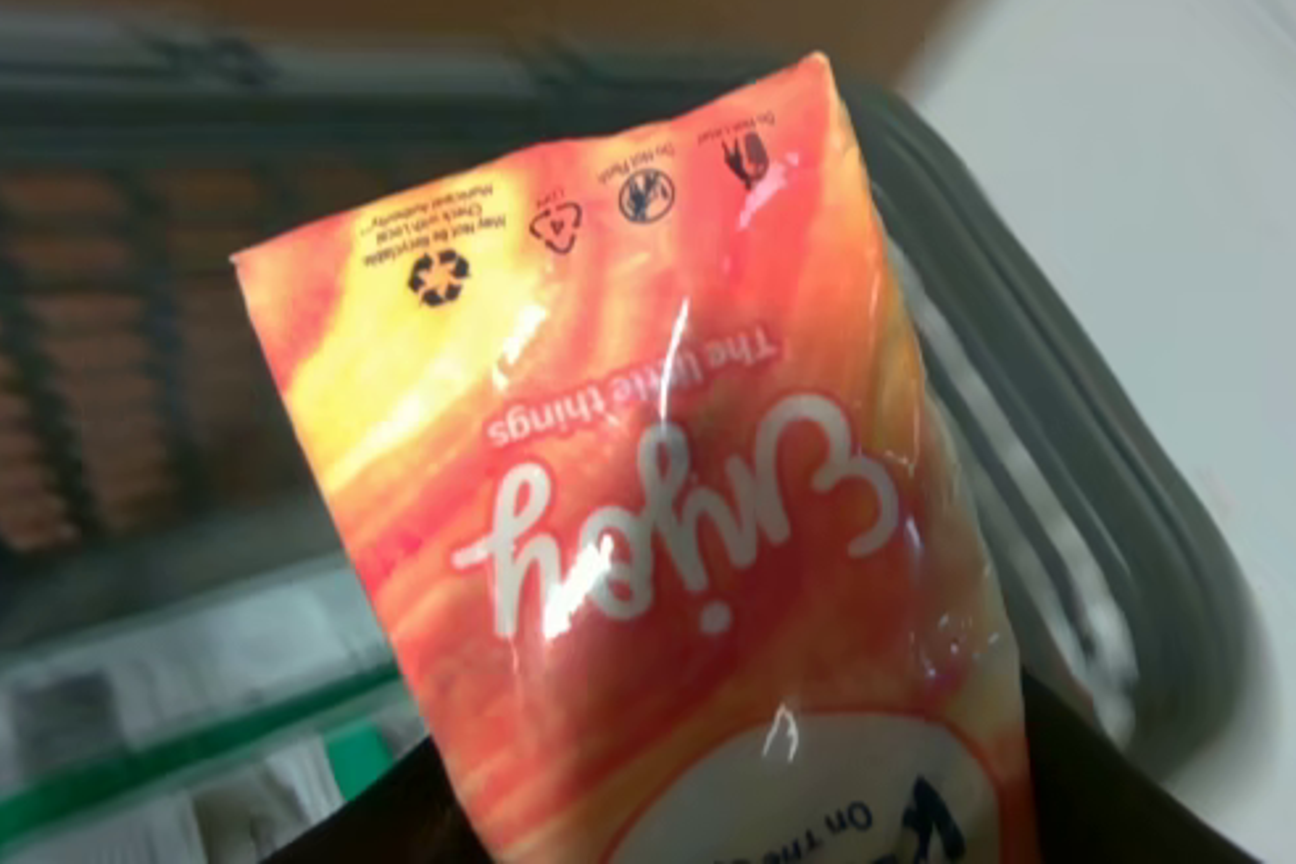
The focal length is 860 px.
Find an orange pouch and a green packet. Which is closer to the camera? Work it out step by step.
Orange pouch: pixel (588, 338), depth ≈ 6.8 cm
Green packet: pixel (104, 709), depth ≈ 33.2 cm
Depths: 6.8 < 33.2
Answer: orange pouch
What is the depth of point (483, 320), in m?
0.068
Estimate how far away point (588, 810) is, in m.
0.062
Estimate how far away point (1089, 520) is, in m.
0.324
